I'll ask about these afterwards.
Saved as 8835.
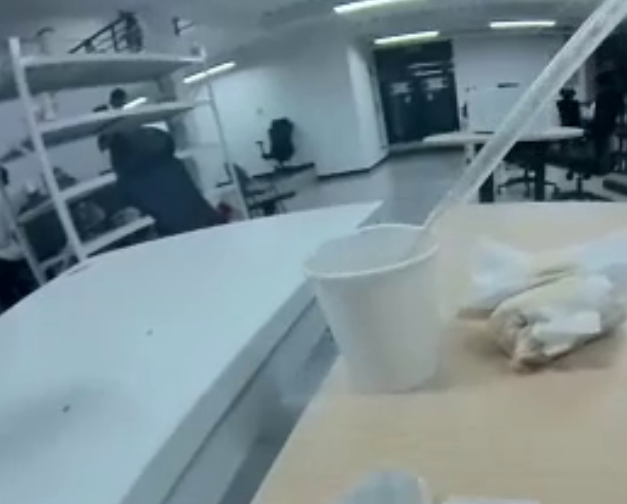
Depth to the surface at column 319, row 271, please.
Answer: 19.0 centimetres
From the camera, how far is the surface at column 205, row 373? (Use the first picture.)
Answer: 24.4 centimetres
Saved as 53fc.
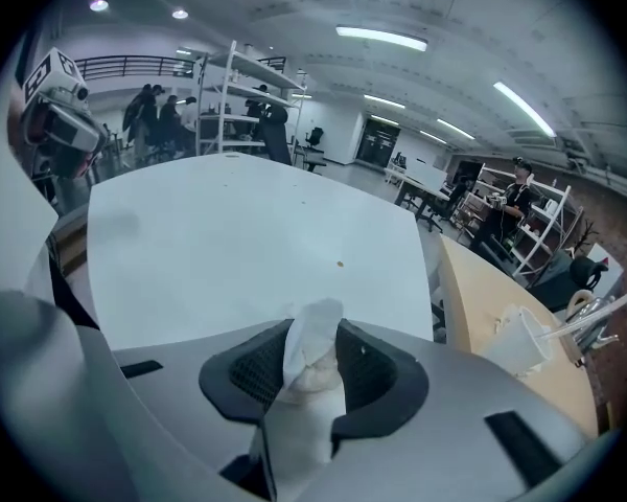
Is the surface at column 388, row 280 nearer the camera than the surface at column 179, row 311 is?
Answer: no
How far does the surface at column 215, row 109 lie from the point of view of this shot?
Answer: 148.1 centimetres
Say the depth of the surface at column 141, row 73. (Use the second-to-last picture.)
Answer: 344.5 centimetres
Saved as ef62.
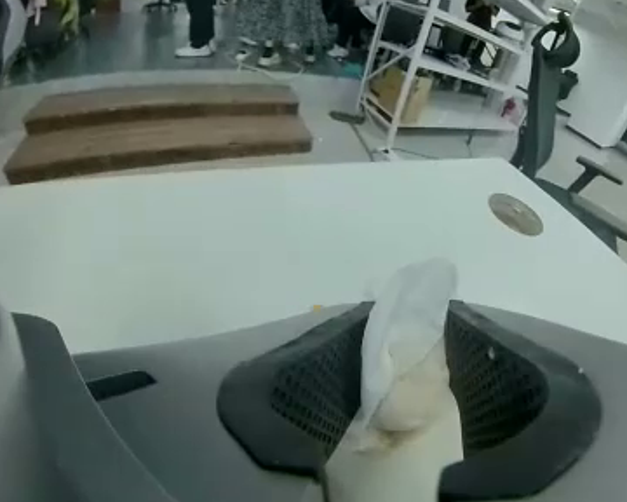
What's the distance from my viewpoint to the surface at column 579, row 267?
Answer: 14.7 centimetres
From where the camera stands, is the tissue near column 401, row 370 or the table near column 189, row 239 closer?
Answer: the tissue
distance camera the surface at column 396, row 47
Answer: 157.2 centimetres
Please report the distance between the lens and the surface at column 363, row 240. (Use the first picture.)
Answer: 20.6 centimetres
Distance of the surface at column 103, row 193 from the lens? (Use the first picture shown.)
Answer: 352.3 centimetres
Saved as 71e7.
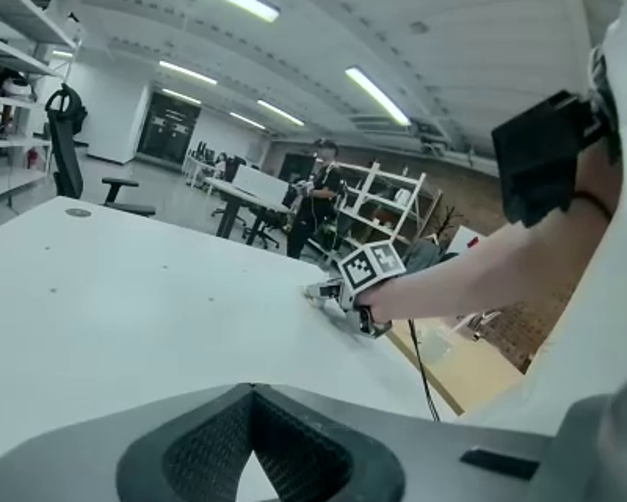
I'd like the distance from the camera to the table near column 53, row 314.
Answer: 14.6 centimetres
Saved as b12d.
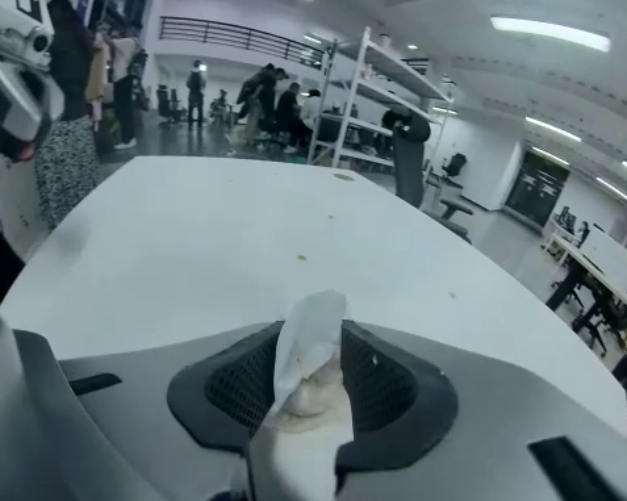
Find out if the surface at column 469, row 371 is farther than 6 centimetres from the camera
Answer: yes
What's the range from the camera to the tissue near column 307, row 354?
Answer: 10.3 centimetres
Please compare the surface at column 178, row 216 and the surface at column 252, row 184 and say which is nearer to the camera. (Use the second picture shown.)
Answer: the surface at column 178, row 216
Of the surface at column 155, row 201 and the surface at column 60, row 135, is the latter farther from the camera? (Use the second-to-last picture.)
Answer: no
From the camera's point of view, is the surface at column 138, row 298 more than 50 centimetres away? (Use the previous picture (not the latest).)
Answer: no
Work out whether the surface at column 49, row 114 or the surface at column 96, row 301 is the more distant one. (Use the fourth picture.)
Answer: the surface at column 49, row 114
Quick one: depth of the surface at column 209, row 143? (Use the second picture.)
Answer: 182.8 centimetres
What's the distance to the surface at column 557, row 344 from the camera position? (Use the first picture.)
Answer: 14.5 centimetres
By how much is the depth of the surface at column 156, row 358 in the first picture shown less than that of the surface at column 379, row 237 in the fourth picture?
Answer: 399.7 centimetres
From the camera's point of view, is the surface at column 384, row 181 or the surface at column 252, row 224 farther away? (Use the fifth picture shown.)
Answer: the surface at column 384, row 181
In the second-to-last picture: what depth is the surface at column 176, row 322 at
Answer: 25.1 centimetres
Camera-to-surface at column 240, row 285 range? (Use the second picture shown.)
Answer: 13.9 centimetres
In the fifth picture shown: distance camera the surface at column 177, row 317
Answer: 11.6 centimetres
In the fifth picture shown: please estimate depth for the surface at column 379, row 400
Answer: 7.7 centimetres
